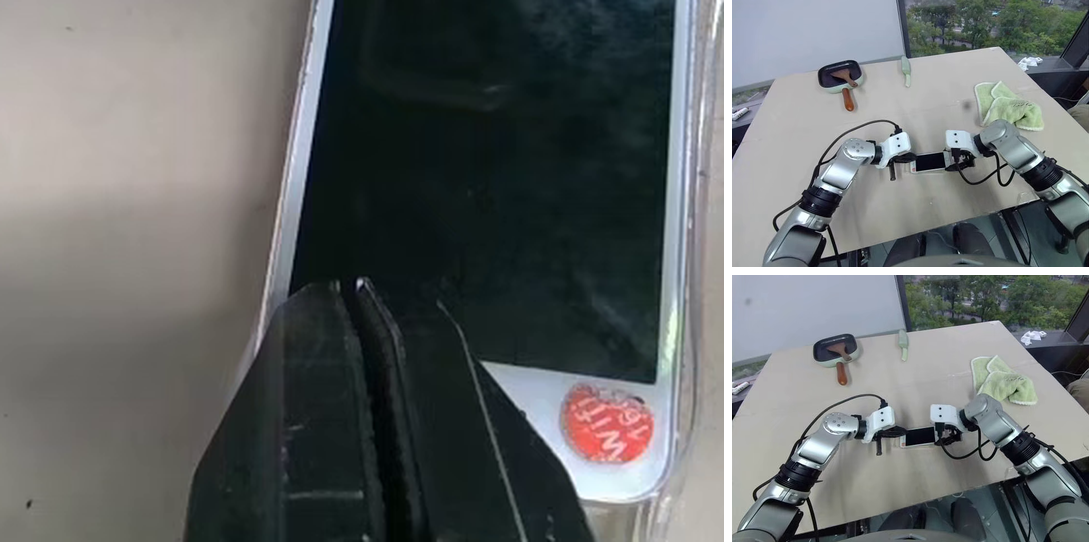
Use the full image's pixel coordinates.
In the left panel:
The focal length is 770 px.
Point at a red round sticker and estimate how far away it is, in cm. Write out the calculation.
Location: (606, 424)
Opposite edges: (562, 417), (651, 439)
Span in pixels = √((651 − 562)² + (439 − 417)²) = 92 px
Real span ≈ 1.1 cm
Depth = focal length × real span ÷ span in pixels = 770 × 1.1 ÷ 92 = 9.2 cm
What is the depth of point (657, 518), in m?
0.099
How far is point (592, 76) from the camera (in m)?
0.109
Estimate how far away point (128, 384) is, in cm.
10.8
